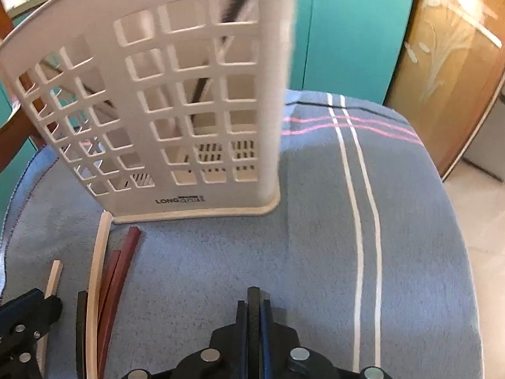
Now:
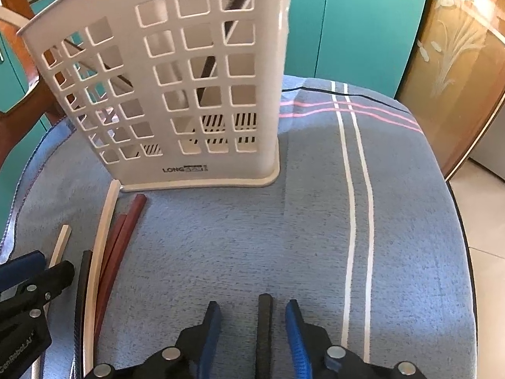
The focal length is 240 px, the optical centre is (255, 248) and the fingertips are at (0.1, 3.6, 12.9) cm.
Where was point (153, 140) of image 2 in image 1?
[144, 170]
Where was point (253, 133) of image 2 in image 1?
[253, 161]
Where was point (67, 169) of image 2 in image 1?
[55, 197]
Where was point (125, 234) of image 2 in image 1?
[121, 271]
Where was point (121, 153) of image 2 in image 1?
[109, 184]
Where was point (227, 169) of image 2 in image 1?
[226, 199]
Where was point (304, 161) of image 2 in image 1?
[305, 184]
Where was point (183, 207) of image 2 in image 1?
[181, 242]
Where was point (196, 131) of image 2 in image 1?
[190, 160]
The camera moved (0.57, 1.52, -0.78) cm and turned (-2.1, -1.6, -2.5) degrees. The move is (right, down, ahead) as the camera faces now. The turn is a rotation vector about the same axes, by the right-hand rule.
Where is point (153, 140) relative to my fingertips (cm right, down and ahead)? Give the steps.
In image 1: (144, 170)
Lens distortion: too large to triangulate
Depth ≈ 11.7 cm
Right of the camera ≈ -5.8 cm
Down from the camera ≈ -6.1 cm
From the fingertips = (right, down, depth) − fingertips = (-5.8, -6.1, 11.7) − (0.1, 3.6, 12.9) = (-5.9, -9.7, -1.2) cm
If I closed now, would that point be between the fingertips? no
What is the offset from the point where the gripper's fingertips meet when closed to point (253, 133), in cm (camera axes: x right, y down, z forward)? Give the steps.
In image 1: (253, 161)
Lens distortion: too large to triangulate
Depth ≈ 11.9 cm
Right of the camera ≈ -0.1 cm
Down from the camera ≈ -6.2 cm
From the fingertips = (right, down, depth) − fingertips = (-0.1, -6.2, 11.9) − (0.1, 3.6, 12.9) = (-0.2, -9.8, -1.0) cm
If I closed now, would that point be between the fingertips? no
